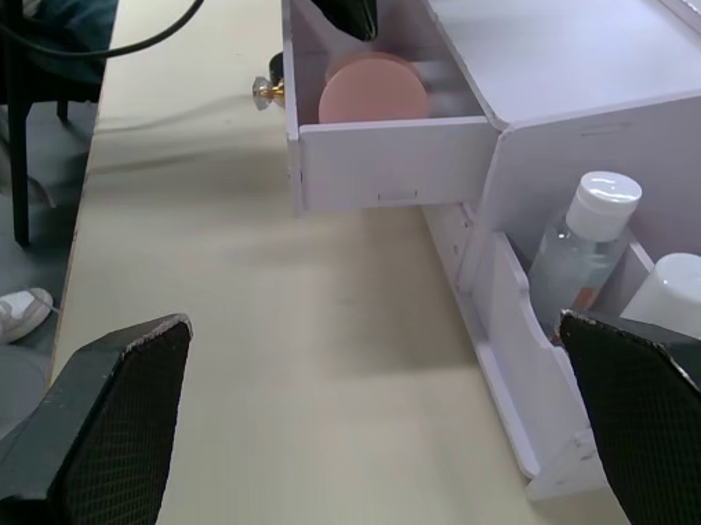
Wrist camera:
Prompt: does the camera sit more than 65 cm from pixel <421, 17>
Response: No

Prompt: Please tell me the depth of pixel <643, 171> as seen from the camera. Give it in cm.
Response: Around 25.7 cm

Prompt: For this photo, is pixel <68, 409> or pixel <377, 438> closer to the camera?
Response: Pixel <68, 409>

